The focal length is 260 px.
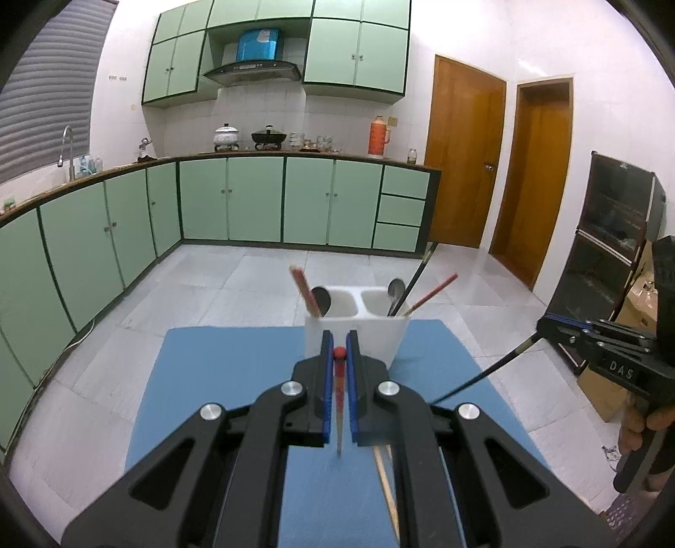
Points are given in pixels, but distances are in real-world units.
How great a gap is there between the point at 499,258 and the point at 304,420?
118.11 inches

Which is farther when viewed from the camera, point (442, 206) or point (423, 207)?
point (442, 206)

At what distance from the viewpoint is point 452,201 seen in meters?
2.47

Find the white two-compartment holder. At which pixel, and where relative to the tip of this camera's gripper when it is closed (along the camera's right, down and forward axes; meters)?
[380, 337], offset (0.058, 0.050, 0.218)

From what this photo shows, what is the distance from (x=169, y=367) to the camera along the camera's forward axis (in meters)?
0.34

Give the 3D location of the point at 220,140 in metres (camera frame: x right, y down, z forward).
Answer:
(-0.999, -1.150, 1.802)

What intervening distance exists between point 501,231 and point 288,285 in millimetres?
2362

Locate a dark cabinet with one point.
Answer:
[612, 236]

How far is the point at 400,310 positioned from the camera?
1.206 feet

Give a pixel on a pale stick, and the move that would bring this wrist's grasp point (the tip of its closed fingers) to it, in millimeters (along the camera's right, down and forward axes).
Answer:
(386, 485), offset (56, 209, 95)

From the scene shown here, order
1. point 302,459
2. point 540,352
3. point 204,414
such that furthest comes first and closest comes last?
1. point 540,352
2. point 302,459
3. point 204,414

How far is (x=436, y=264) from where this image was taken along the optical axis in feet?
6.90

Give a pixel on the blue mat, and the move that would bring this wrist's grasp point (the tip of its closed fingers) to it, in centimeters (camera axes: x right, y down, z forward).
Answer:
(236, 380), offset (-15.4, 12.2, 21.8)

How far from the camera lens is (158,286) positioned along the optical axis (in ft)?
4.55

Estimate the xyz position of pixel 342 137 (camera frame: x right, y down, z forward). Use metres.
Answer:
(0.036, -1.278, 2.145)

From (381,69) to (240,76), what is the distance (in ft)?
3.81

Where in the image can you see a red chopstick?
(338, 392)

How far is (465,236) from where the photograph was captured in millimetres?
2658

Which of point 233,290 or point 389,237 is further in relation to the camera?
point 389,237

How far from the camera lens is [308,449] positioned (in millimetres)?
267

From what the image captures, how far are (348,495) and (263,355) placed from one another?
10.26 inches

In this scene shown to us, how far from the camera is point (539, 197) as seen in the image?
186.9 cm
